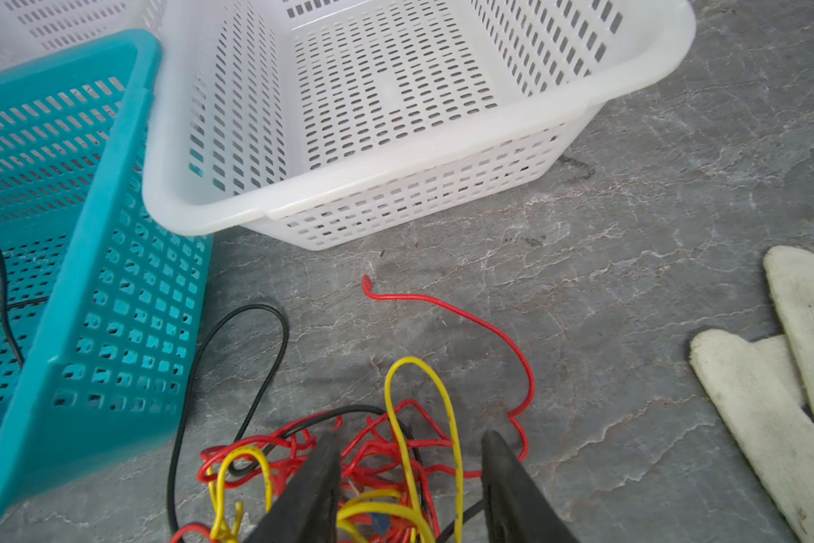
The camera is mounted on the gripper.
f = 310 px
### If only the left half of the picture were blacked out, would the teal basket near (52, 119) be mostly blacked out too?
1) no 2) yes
2)

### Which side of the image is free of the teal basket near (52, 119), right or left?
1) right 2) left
1)

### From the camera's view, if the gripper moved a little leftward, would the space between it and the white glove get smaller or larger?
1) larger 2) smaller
1)

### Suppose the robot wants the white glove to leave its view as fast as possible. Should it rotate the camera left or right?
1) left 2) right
1)

